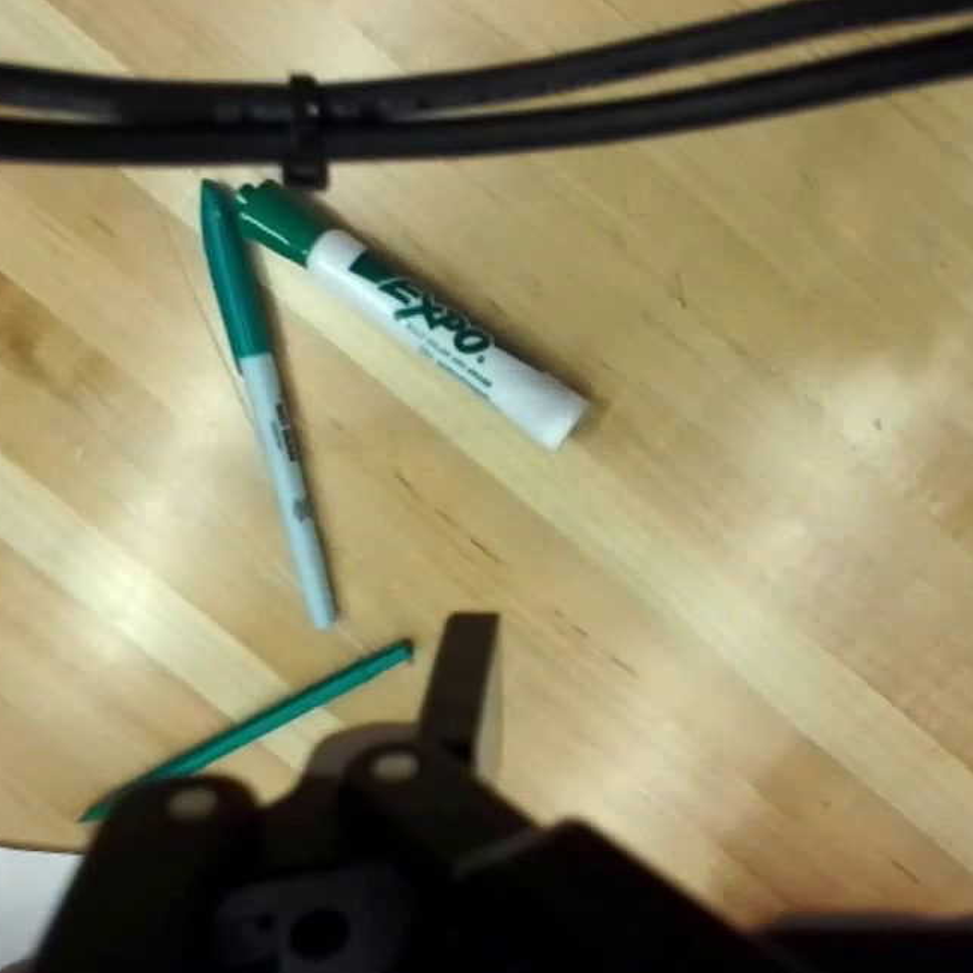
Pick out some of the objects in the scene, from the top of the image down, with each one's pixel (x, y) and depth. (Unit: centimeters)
- green Expo marker: [540, 405], 32.7 cm
- green pencil: [196, 758], 39.1 cm

